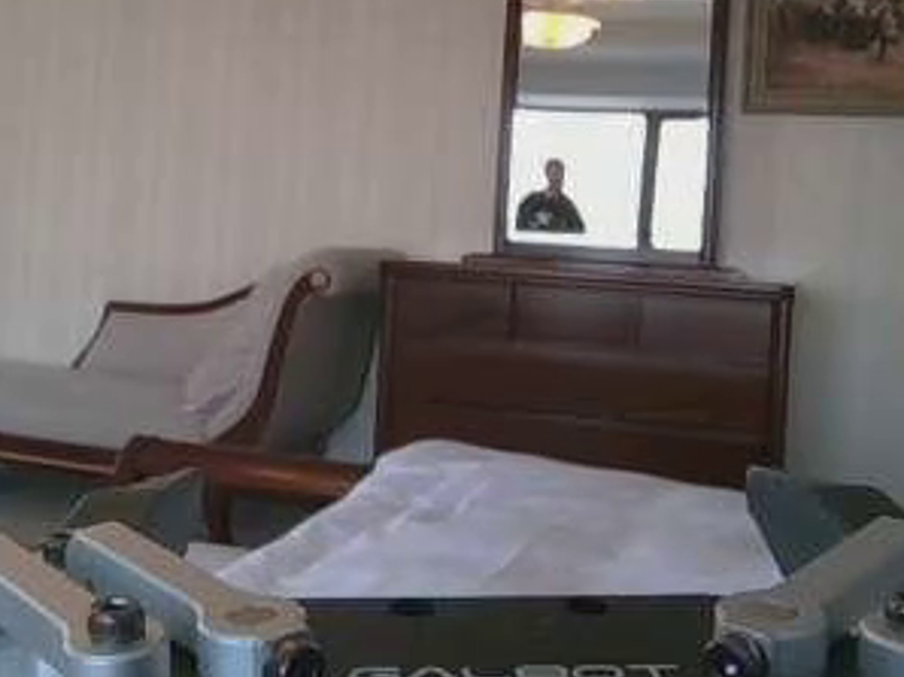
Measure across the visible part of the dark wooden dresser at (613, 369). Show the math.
Real span ≈ 112.3 cm
Opposite edges: (381, 350), (786, 384)
Span in the image = √((786 - 381)² + (384 - 350)²) = 406 px
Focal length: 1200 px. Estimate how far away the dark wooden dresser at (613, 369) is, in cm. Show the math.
Depth = focal length · real span / span in the image = 1200 · 112.3 / 406 = 331.9 cm
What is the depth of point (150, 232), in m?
4.22
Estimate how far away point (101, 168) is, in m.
4.28
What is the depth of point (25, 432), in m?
3.53
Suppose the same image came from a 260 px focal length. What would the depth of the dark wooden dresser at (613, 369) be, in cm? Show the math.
Depth = focal length · real span / span in the image = 260 · 112.3 / 406 = 71.9 cm
